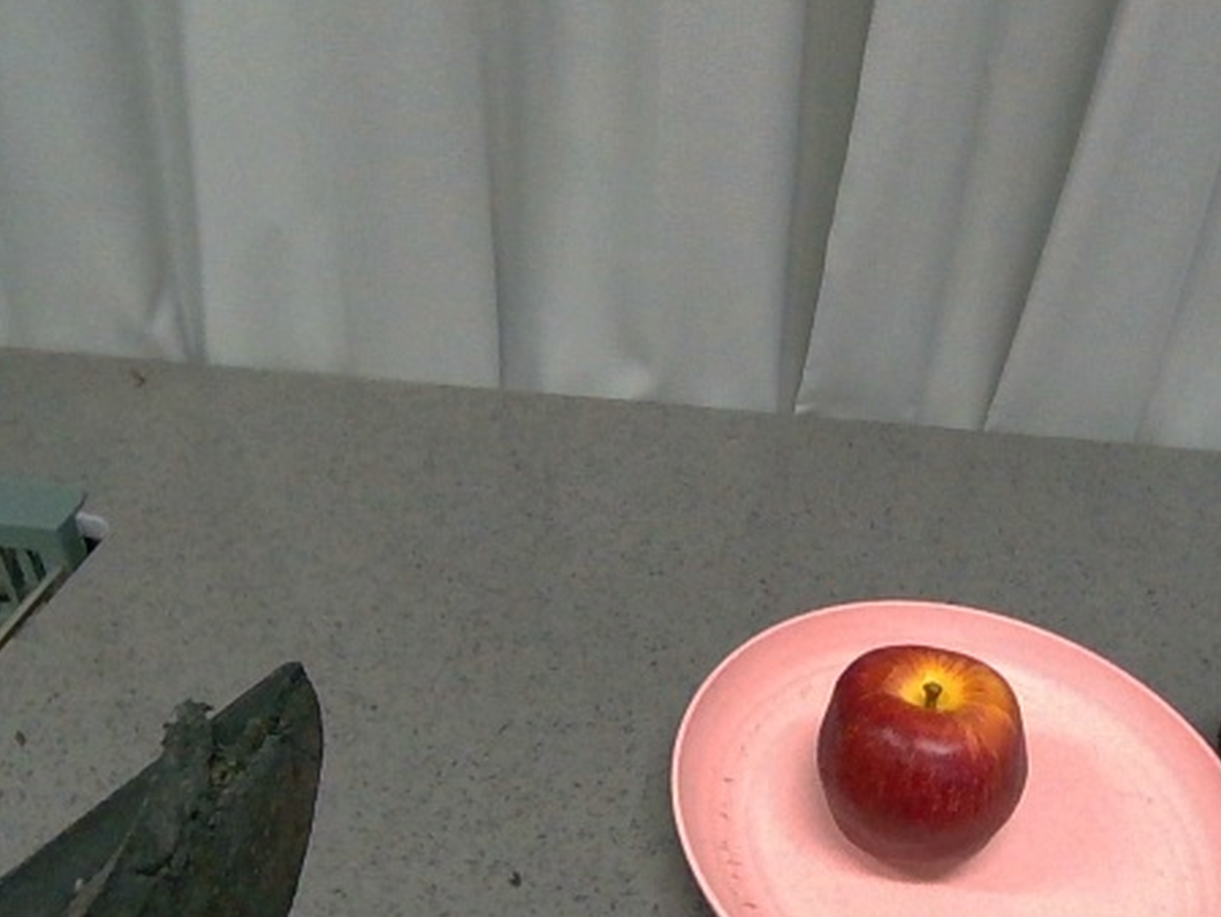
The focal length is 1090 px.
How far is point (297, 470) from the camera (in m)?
0.651
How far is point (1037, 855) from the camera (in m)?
0.426
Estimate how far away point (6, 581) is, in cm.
62.0
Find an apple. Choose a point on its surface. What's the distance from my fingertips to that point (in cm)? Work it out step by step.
Where the fingertips would meet: at (769, 698), depth ≈ 10.2 cm
Apple: at (923, 763), depth ≈ 37.6 cm
Ahead = object depth - fingertip depth = 37.6 - 10.2 = 27.4 cm
Right of the fingertips ≈ 8.1 cm
Down from the fingertips ≈ 7.3 cm
Distance = √(ahead² + right² + down²) = √(27.4² + 8.1² + 7.3²) = 29.5 cm
